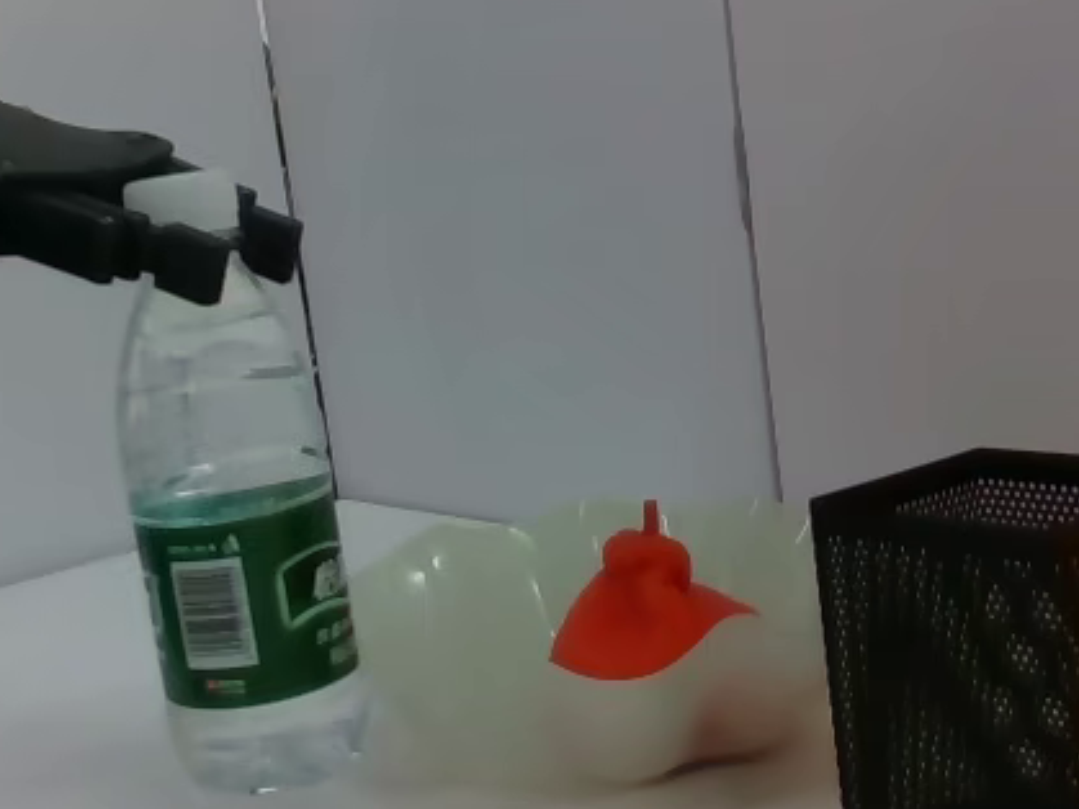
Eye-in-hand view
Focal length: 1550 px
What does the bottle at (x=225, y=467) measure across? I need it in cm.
About 5.6 centimeters.
